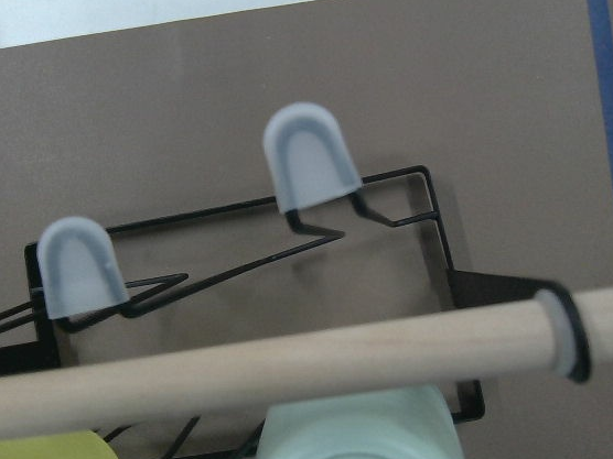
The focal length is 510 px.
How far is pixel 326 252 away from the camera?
28.2cm

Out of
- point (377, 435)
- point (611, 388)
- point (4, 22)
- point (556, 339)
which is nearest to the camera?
point (556, 339)

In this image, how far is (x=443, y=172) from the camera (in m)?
0.277

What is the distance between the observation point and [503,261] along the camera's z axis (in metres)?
0.269

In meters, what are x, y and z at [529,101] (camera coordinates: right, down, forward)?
(0.119, -0.068, 0.273)

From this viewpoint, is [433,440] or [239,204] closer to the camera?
[433,440]

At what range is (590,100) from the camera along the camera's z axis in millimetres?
269

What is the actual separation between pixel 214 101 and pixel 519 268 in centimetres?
19.2

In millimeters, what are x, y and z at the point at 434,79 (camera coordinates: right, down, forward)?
(70, -82, 281)

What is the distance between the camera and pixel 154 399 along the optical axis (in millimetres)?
104

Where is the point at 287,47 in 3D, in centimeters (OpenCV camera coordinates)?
(-1.1, -10.3, 29.3)

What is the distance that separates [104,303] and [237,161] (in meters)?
0.173

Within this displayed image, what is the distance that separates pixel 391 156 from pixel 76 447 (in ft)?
0.665

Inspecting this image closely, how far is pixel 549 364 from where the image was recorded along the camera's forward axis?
0.096 metres

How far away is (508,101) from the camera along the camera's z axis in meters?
0.275

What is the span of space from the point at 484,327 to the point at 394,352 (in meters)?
0.018

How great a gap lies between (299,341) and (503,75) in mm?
229

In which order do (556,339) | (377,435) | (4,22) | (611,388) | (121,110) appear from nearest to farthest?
(556,339) < (377,435) < (611,388) < (121,110) < (4,22)

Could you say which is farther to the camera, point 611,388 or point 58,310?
point 611,388

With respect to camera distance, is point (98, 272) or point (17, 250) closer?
point (98, 272)

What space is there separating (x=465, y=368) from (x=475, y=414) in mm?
186

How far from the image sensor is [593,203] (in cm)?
26.5

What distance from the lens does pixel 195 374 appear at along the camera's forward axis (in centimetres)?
10.4
